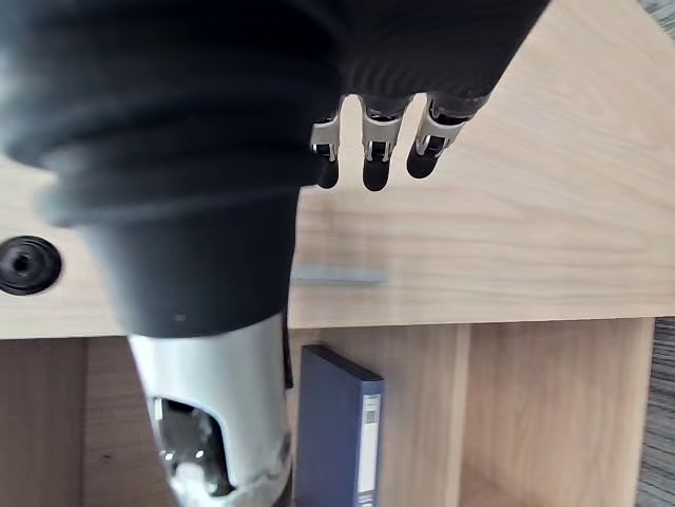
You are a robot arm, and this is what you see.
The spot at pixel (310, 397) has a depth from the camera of 0.557 m.
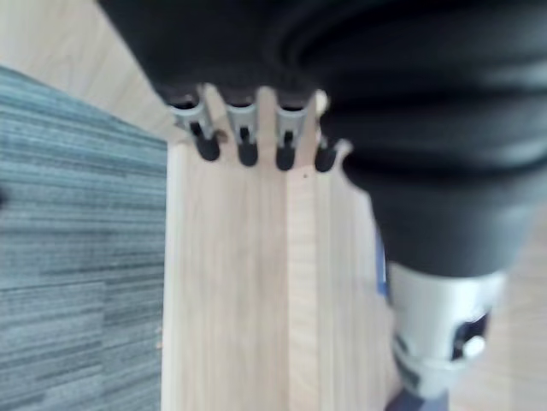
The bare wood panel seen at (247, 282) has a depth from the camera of 0.692 m.
